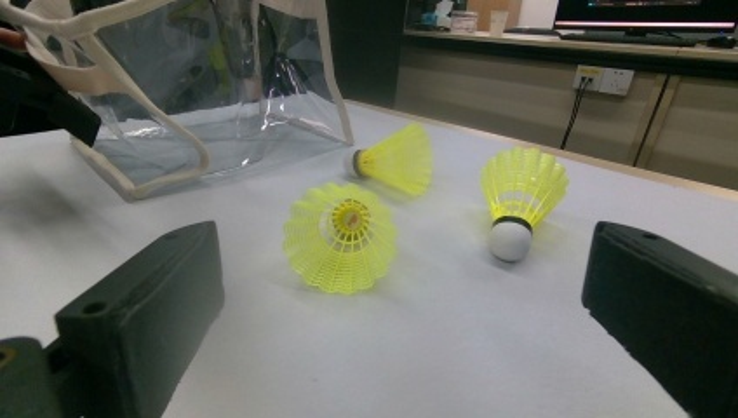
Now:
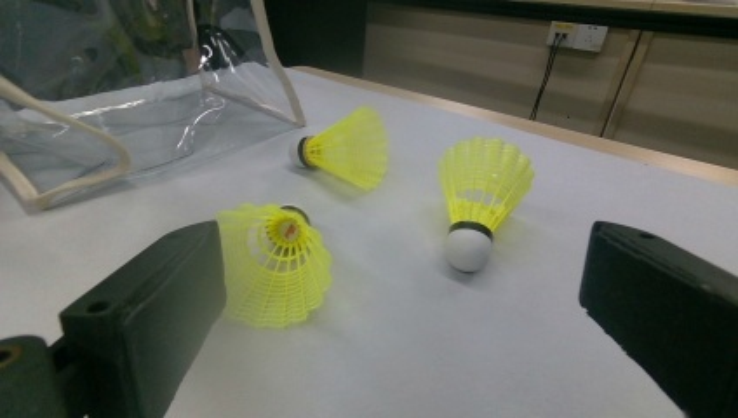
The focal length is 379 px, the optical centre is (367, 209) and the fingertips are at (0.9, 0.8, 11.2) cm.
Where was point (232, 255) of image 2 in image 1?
[305, 234]
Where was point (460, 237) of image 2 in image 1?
[503, 229]
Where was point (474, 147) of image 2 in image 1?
[514, 155]
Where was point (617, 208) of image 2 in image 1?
[646, 219]
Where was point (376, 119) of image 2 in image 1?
[424, 135]
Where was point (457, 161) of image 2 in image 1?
[499, 167]
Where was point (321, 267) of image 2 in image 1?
[384, 245]
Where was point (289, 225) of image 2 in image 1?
[352, 215]
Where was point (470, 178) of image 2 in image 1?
[511, 181]
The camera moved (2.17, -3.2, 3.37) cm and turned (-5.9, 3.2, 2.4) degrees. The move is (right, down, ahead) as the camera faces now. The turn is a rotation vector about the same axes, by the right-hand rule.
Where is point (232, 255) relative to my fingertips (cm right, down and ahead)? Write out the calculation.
In image 1: (305, 234)
Lens distortion: small
Without the rotation = (305, 234) rotated by (5.9, -3.2, -2.4) degrees = (283, 198)
Disparity in y = 198 − 255 = -57 px
Pixels from centre = 198 − 209 = -11 px
Depth = (focal length × move down − pixels from centre × move ahead) / disparity = (379 × (-3.2) − (-11) × 3.37) / (-57) = (-1212.8 − (-37.07)) / (-57) = -1175.73 / (-57) = 20.6 cm
Right of the camera = (x − centre x) × depth / focal length = (232 − 367) × 20.6 / 379 = -7.3 cm
Down from the camera = (y − centre y) × depth / focal length = (255 − 209) × 20.6 / 379 = 2.5 cm
Offset = (right, down, depth) − fingertips = (-7.3, 2.5, 20.6) − (0.9, 0.8, 11.2) = (-8.2, 1.7, 9.4) cm
Would closing now pinch that exact spot? no
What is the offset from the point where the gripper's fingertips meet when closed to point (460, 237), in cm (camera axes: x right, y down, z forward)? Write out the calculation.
In image 1: (503, 229)
Lens distortion: small
Without the rotation = (503, 229) rotated by (5.9, -3.2, -2.4) degrees = (480, 185)
Disparity in y = 185 − 237 = -52 px
Pixels from centre = 185 − 209 = -24 px
Depth = (focal length × move down − pixels from centre × move ahead) / disparity = (379 × (-3.2) − (-24) × 3.37) / (-52) = (-1212.8 − (-80.88)) / (-52) = -1131.92 / (-52) = 21.8 cm
Right of the camera = (x − centre x) × depth / focal length = (460 − 367) × 21.8 / 379 = 5.3 cm
Down from the camera = (y − centre y) × depth / focal length = (237 − 209) × 21.8 / 379 = 1.6 cm
Offset = (right, down, depth) − fingertips = (5.3, 1.6, 21.8) − (0.9, 0.8, 11.2) = (4.4, 0.8, 10.6) cm
Would closing now pinch that exact spot? no
